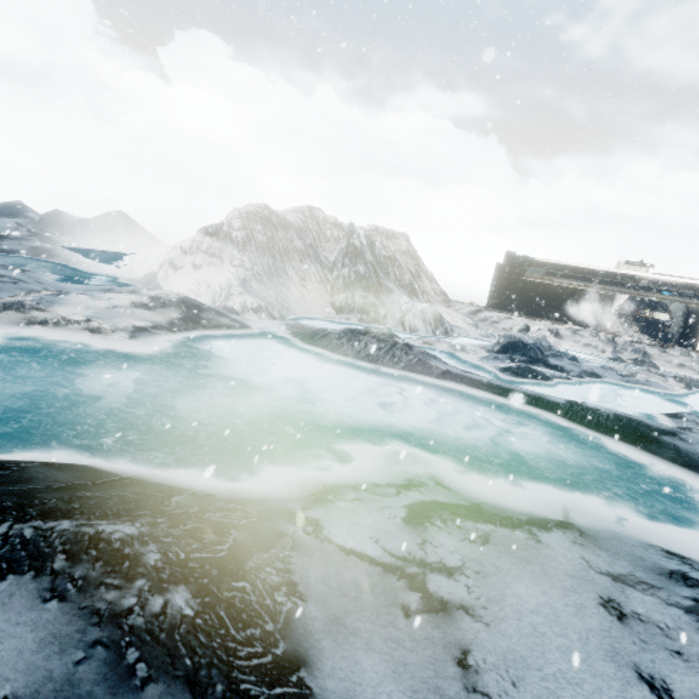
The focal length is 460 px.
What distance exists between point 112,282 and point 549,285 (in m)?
28.6

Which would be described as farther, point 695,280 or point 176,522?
point 695,280

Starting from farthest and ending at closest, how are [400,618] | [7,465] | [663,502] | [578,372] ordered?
[578,372] → [663,502] → [7,465] → [400,618]

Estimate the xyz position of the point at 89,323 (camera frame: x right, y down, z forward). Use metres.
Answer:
(-7.15, -0.73, 12.75)

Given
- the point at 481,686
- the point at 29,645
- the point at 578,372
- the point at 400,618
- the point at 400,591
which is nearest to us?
the point at 29,645

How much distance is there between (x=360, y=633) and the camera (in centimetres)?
396

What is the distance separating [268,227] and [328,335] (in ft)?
35.9

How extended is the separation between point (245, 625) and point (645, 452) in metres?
10.1

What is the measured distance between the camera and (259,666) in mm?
3247

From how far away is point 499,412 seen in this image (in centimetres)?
1225

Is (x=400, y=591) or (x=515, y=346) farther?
(x=515, y=346)

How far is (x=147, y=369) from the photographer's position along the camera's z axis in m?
11.0

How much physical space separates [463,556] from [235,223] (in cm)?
2072

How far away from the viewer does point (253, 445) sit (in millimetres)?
7952

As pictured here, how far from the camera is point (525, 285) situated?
34302mm

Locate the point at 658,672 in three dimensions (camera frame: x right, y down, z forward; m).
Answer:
(2.56, 2.67, 3.82)

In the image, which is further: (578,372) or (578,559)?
(578,372)

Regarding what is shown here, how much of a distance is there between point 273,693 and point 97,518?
1.87m

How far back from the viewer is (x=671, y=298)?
97.4ft

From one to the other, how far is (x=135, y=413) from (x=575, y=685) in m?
7.69

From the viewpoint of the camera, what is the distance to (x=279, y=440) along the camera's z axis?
822cm

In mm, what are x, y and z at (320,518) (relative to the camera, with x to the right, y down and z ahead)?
(-330, 1964, 5421)

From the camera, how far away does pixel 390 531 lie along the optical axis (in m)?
5.29
